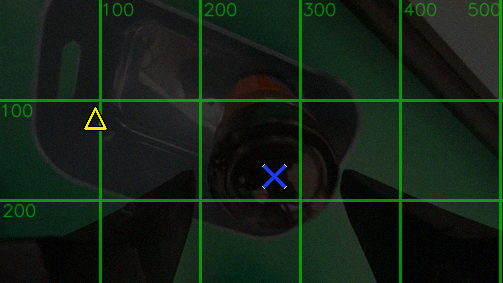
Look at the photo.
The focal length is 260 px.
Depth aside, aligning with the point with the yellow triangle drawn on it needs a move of 11 cm left and 1 cm up.
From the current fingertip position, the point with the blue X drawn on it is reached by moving 0 cm left, 2 cm up and 2 cm back.
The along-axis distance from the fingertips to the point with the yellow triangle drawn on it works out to 6 cm.
